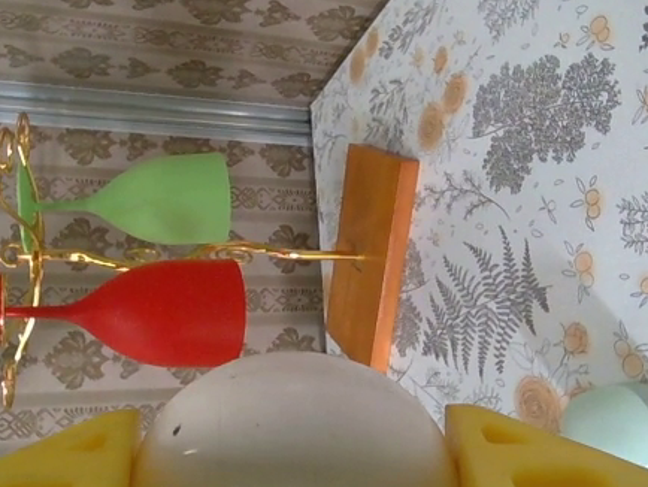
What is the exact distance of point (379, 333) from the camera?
550mm

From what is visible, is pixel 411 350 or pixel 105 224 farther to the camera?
pixel 105 224

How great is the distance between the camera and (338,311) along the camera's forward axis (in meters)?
0.634

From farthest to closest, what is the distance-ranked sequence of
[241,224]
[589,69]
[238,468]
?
1. [241,224]
2. [589,69]
3. [238,468]

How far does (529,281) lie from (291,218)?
18.91 inches

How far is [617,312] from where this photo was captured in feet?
1.050

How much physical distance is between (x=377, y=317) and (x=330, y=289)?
0.114 m

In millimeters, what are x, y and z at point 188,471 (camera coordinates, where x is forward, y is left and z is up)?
(75, 17, -29)

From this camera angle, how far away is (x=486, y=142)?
42.7 cm

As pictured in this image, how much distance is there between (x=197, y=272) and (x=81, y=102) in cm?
44.1

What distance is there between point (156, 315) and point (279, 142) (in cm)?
50.0

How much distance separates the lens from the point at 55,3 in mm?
566

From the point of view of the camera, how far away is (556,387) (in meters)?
0.361

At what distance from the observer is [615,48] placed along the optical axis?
1.054ft

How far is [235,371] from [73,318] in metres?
0.349

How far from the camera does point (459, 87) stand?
45.8cm

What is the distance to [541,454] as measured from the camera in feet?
0.252

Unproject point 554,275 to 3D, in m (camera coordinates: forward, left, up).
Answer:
(0.363, -0.139, -0.019)

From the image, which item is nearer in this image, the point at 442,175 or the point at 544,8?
the point at 544,8

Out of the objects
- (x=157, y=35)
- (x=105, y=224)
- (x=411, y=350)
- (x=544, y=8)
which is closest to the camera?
(x=544, y=8)

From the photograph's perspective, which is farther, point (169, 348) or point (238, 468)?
point (169, 348)

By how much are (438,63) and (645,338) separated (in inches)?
10.91

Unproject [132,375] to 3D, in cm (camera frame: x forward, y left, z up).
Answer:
(70.5, 23.5, -16.2)
